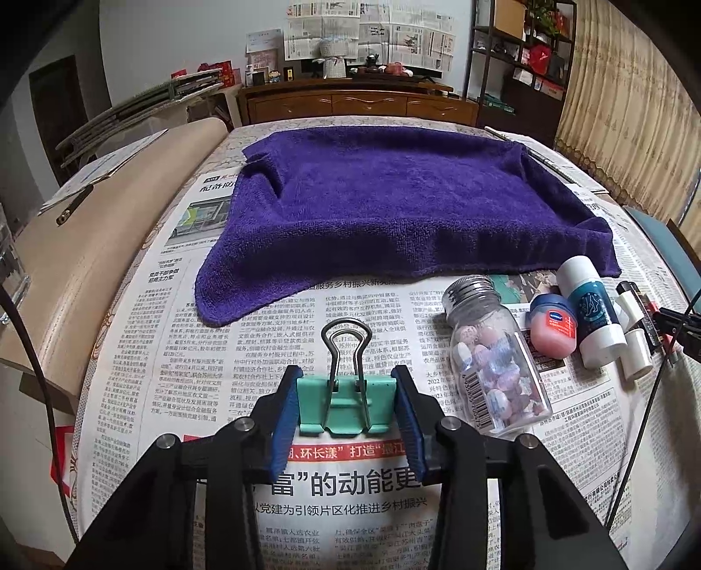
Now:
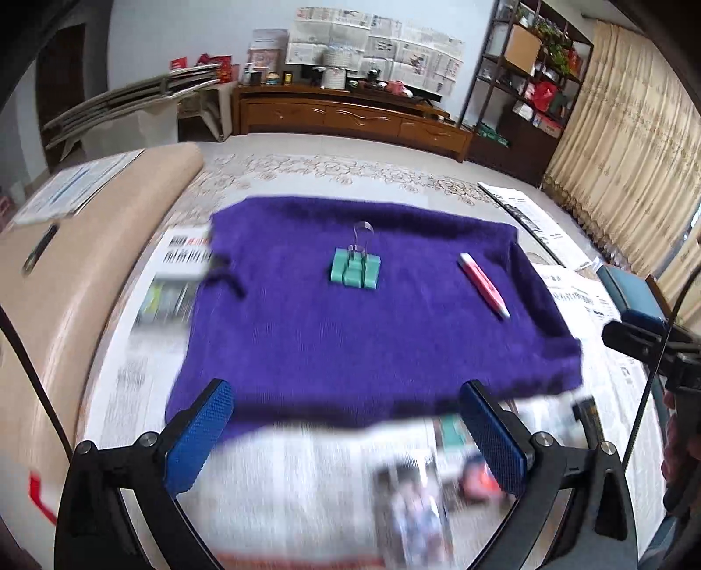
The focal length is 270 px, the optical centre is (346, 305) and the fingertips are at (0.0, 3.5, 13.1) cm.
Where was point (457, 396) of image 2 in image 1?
[500, 228]
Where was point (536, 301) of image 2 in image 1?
[555, 195]
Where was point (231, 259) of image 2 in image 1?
[268, 155]
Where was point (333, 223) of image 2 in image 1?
[356, 146]
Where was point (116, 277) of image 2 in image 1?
[155, 208]
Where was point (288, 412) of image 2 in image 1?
[331, 257]
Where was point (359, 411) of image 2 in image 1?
[403, 238]
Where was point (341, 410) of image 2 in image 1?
[385, 238]
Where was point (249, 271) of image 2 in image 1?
[283, 176]
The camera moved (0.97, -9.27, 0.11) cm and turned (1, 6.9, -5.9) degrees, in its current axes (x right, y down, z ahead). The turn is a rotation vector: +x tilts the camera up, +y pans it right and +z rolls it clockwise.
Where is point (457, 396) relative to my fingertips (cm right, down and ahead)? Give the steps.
Same point in image 1: (500, 228)
Lens distortion: too large to triangulate
Depth by eye ≈ 15.6 cm
Right of the camera ≈ 7.2 cm
Down from the camera ≈ 5.9 cm
From the fingertips = (right, down, depth) - fingertips = (7.2, 5.9, 15.6) - (0.0, 3.5, 13.1) = (7.2, 2.4, 2.5) cm
Between the fingers? no
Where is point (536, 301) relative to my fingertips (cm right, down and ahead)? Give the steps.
Same point in image 1: (555, 195)
Lens distortion: too large to triangulate
Depth by eye ≈ 25.0 cm
Right of the camera ≈ 21.6 cm
Down from the camera ≈ -0.4 cm
From the fingertips = (right, down, depth) - fingertips = (21.6, -0.4, 25.0) - (0.0, 3.5, 13.1) = (21.6, -3.9, 11.9) cm
Between the fingers? no
